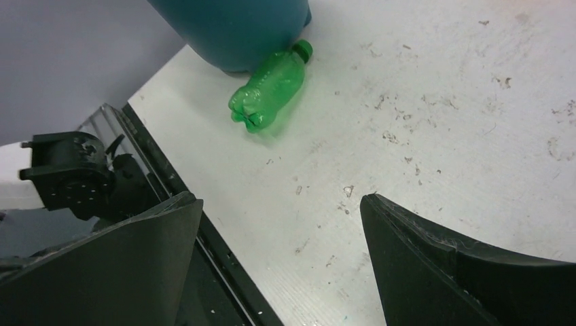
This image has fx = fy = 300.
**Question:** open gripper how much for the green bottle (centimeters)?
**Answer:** roughly 5.9 centimetres

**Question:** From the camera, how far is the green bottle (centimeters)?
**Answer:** roughly 36.0 centimetres

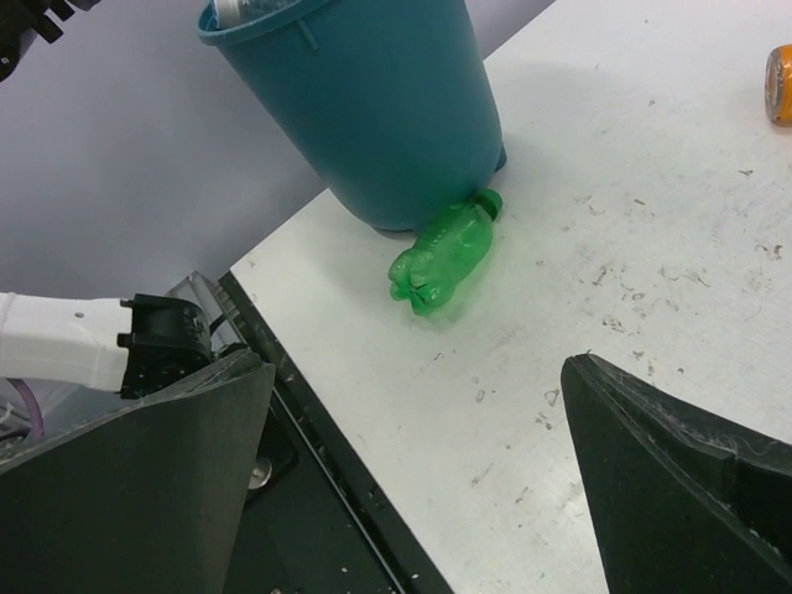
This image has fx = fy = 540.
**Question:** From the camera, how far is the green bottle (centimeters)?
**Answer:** roughly 48.7 centimetres

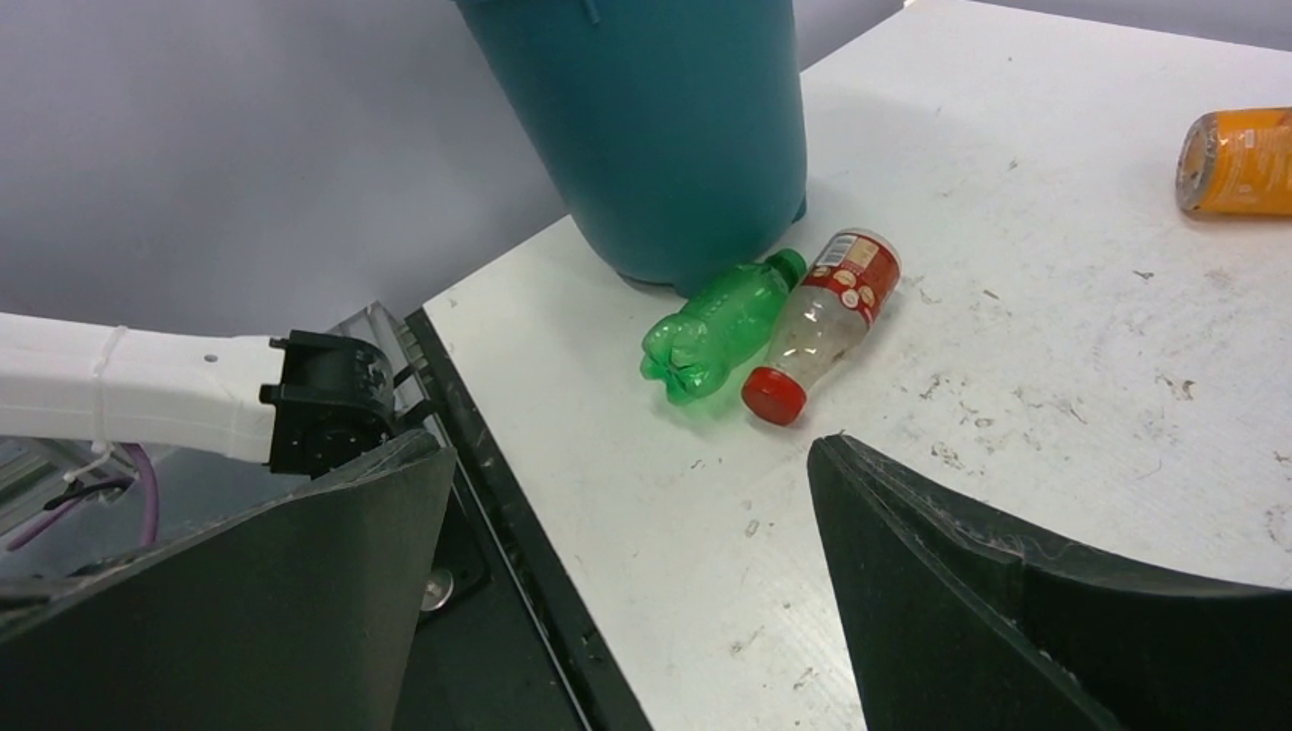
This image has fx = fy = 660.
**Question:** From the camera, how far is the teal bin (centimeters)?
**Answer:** roughly 40.2 centimetres

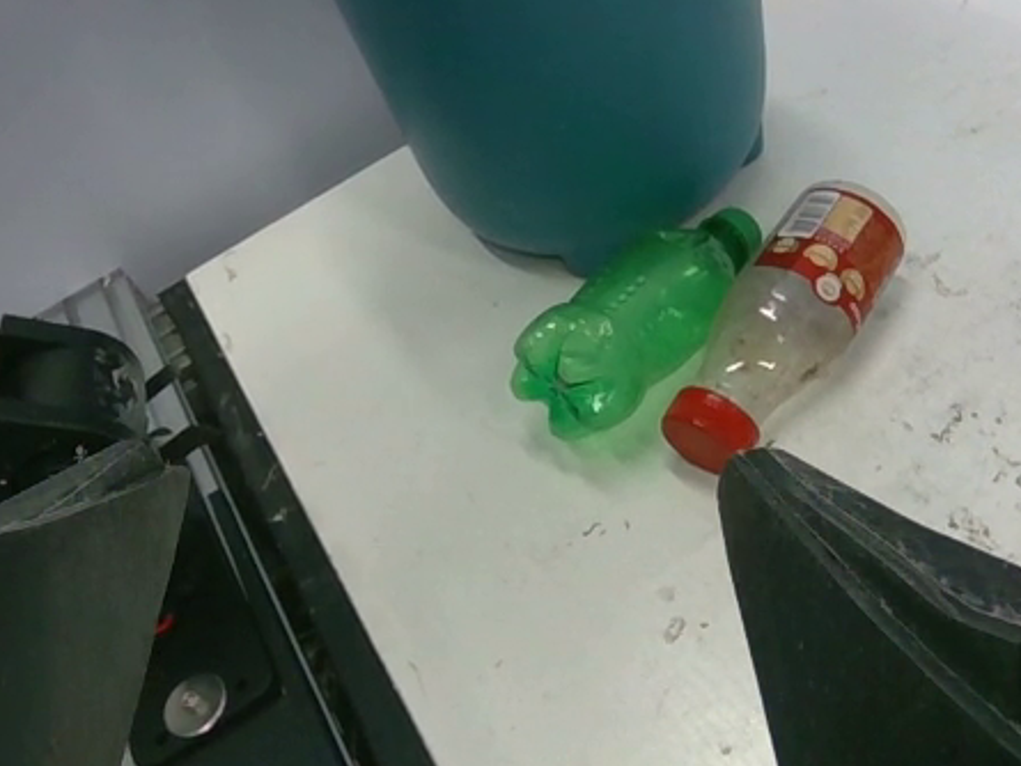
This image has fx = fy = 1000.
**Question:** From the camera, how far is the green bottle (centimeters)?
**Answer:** roughly 43.8 centimetres

